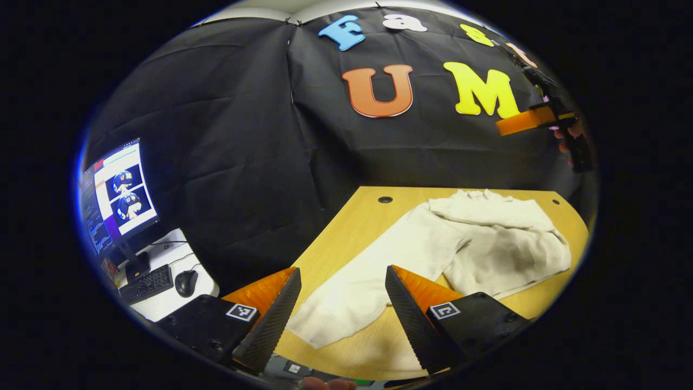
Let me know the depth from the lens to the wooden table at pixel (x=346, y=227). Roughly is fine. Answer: Roughly 46 cm from the viewpoint.
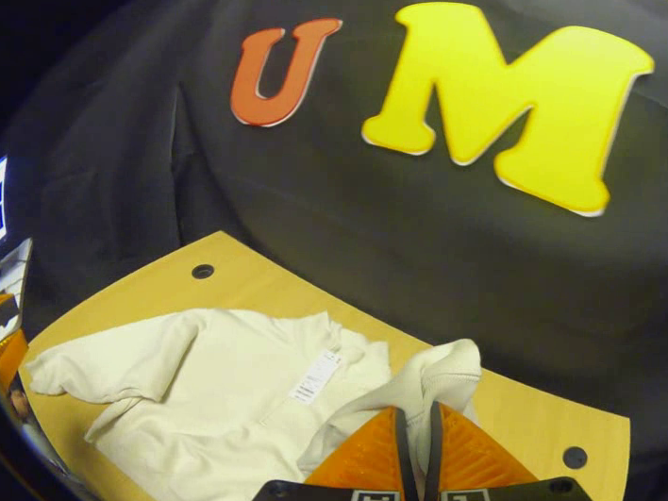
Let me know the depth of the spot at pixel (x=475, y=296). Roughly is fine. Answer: Roughly 43 cm from the viewpoint.
